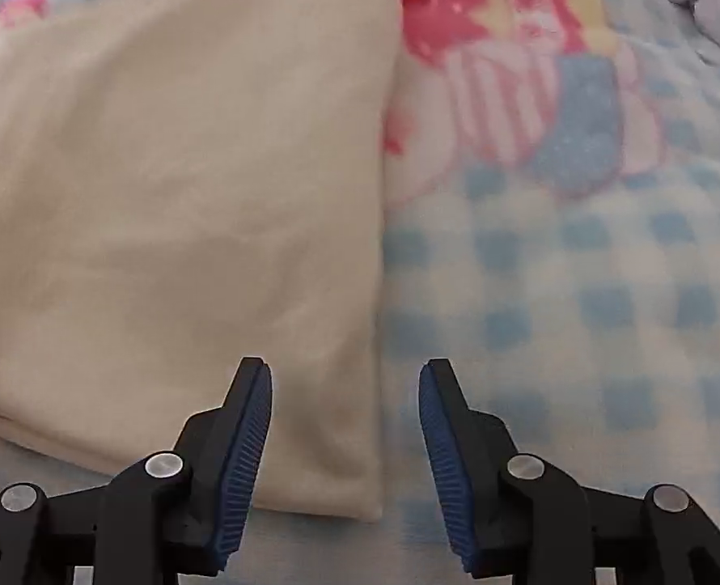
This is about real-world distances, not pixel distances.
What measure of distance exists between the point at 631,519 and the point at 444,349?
0.263 feet

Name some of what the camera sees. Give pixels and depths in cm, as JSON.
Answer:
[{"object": "blue-checked fleece blanket", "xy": [709, 245], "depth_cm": 13.4}, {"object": "folded cream cotton garment", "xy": [150, 172], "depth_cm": 15.1}]

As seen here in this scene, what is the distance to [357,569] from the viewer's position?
0.120 metres

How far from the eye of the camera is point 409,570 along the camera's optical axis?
4.67 inches

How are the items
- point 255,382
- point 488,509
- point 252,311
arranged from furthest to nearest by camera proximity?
point 252,311 → point 255,382 → point 488,509

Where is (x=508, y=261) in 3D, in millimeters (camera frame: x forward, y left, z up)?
(151, -47, 9)

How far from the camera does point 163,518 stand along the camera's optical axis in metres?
0.068

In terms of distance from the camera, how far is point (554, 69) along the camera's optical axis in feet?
0.613

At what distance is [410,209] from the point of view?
16.7 centimetres

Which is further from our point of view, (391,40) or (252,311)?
(391,40)

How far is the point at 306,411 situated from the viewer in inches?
5.04

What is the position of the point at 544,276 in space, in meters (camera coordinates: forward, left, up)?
(0.145, -0.057, 0.004)

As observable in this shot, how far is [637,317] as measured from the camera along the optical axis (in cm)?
12.9

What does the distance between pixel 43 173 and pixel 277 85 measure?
0.322ft

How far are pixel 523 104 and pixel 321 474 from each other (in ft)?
0.505

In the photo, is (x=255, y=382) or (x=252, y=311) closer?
(x=255, y=382)

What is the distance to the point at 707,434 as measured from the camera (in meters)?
0.110

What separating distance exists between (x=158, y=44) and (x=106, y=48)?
0.029 meters
